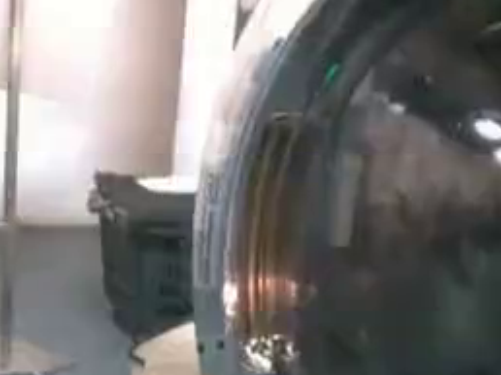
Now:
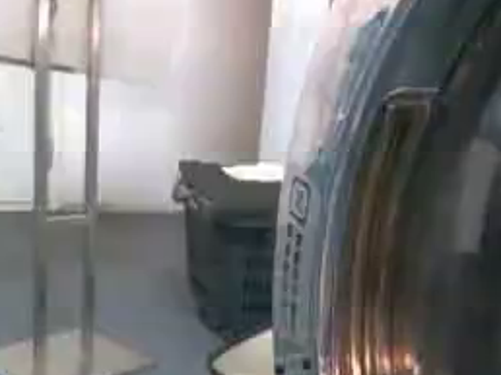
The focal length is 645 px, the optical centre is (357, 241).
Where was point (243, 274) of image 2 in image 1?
[158, 279]
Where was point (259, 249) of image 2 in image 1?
[169, 255]
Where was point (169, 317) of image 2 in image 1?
[88, 323]
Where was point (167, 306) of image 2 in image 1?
[86, 312]
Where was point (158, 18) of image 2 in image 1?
[77, 37]
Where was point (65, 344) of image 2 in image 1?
out of view
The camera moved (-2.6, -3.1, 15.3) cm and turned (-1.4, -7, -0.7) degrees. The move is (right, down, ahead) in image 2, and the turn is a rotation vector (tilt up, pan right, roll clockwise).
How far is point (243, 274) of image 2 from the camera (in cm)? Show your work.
Same point in image 1: (158, 279)
Lens distortion: small
With the camera's turn undone = (158, 279) rotated by (1.4, 7, 0.7) degrees = (241, 260)
Parallax in y = 260 − 274 = -14 px
Pixels from centre = 260 − 241 = 19 px
Depth = (focal length × move down − pixels from centre × move ahead) ÷ parallax = (645 × (-3.1) − 19 × 15.3) ÷ (-14) = (-1999.5 − 290.7) ÷ (-14) = -2290.2 ÷ (-14) = 163.6 cm
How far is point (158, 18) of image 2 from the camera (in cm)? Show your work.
Same point in image 1: (77, 37)
Lens distortion: small
With the camera's turn undone = (77, 37) rotated by (1.4, 7, 0.7) degrees = (167, 26)
Parallax in x = 167 − 158 = 9 px, too small to triangulate
Estimated depth ≈ 152.3 cm
